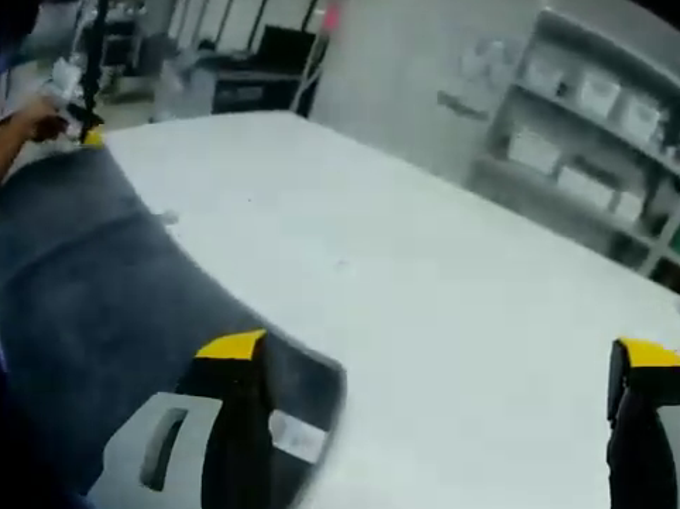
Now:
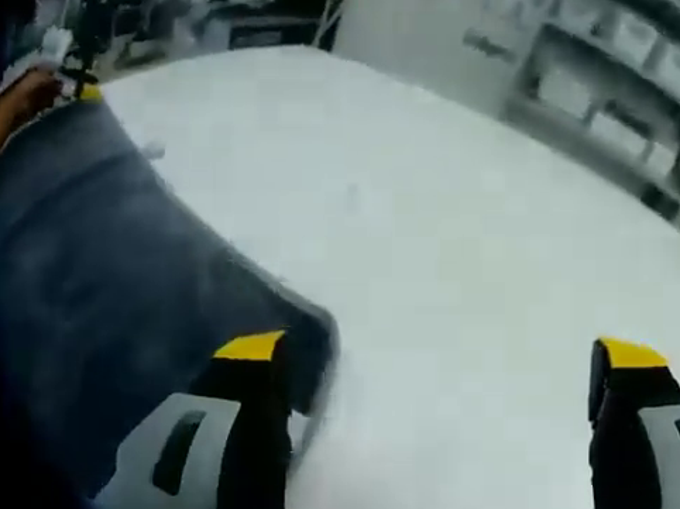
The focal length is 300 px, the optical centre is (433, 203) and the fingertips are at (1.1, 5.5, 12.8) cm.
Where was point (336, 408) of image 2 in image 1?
[345, 444]
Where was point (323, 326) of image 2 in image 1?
[333, 373]
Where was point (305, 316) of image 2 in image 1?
[319, 365]
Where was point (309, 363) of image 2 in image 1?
[319, 403]
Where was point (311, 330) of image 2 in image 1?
[325, 377]
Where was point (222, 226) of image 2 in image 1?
[236, 290]
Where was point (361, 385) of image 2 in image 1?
[363, 419]
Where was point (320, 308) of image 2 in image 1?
[333, 360]
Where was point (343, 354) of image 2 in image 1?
[349, 397]
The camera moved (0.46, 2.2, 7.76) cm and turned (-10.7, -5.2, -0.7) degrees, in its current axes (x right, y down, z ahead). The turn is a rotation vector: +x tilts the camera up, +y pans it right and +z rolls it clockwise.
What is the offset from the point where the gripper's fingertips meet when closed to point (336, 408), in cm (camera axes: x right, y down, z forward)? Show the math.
Match in image 1: (345, 444)
Lens distortion: too large to triangulate
Estimated depth: about 14.1 cm
Right of the camera: about -5.8 cm
Down from the camera: about 12.2 cm
From the fingertips = (right, down, depth) - fingertips = (-5.8, 12.2, 14.1) - (1.1, 5.5, 12.8) = (-6.9, 6.7, 1.3) cm
Between the fingers? no
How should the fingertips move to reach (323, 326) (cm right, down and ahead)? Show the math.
Match in image 1: (333, 373)
Lens distortion: too large to triangulate
Estimated depth: about 17.5 cm
Right of the camera: about -7.2 cm
Down from the camera: about 8.0 cm
From the fingertips = (right, down, depth) - fingertips = (-7.2, 8.0, 17.5) - (1.1, 5.5, 12.8) = (-8.3, 2.5, 4.7) cm
Between the fingers? no
